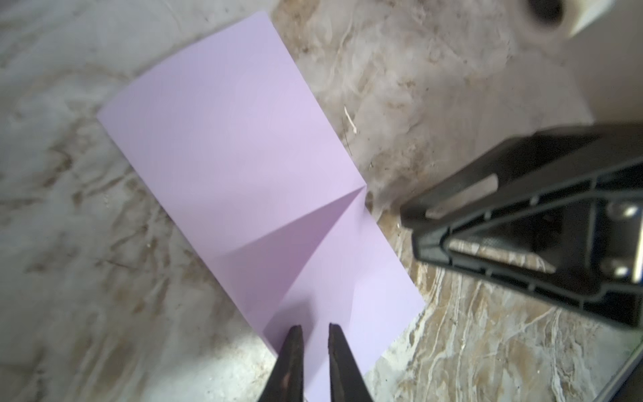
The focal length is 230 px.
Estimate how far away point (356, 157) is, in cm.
15.5
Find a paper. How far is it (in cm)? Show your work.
Location: (219, 129)
Endpoints: (173, 55), (387, 346)
Apparent size = sqrt((387 - 173)^2 + (346 - 55)^2) = 361 px
Physical size: about 21.2 cm
Distance = focal length * physical size / apparent size = 230 * 21.2 / 361 = 13.5 cm
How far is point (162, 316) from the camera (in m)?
0.116
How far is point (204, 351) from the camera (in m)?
0.121
